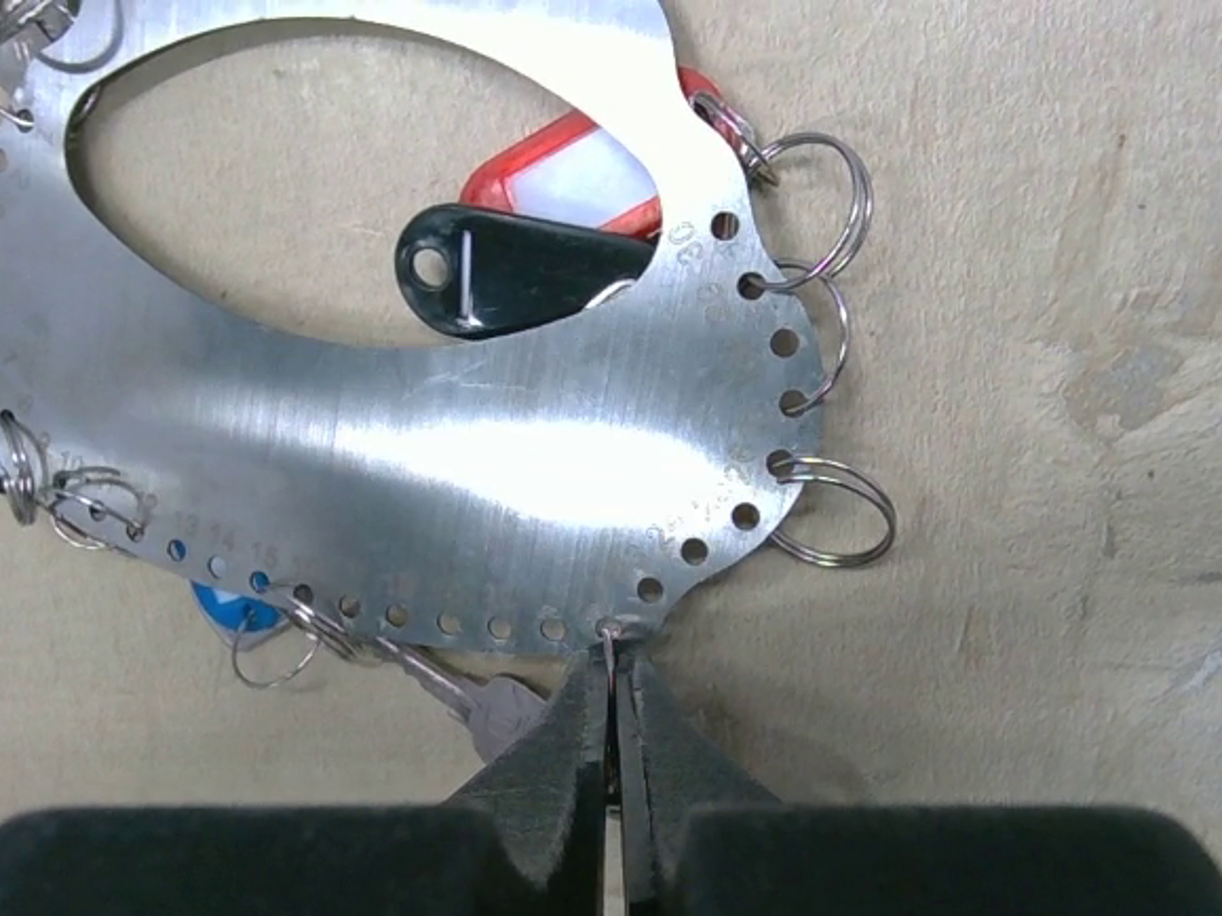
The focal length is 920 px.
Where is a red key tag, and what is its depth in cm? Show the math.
Pixel: (562, 178)
Endpoints: (558, 220), (579, 112)
Size in pixels = sqrt((579 - 558)^2 + (220 - 112)^2) = 110 px
Real size: about 1.7 cm
Distance = focal length * real size / size in pixels = 920 * 1.7 / 110 = 14.2 cm
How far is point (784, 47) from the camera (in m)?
0.14
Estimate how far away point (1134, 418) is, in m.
0.13
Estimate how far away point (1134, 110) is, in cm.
12.7
